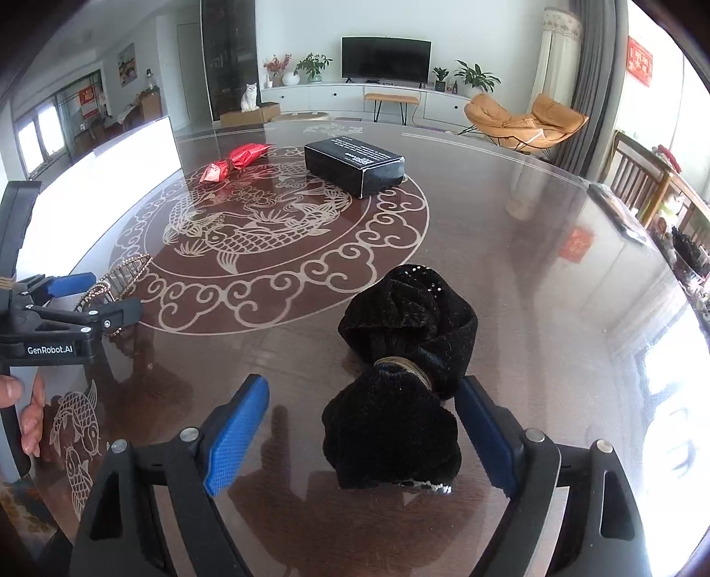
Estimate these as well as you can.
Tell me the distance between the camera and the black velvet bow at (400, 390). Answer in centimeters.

About 9.0 cm.

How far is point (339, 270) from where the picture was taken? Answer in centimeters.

About 18.9 cm.

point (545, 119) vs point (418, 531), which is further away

Point (545, 119).

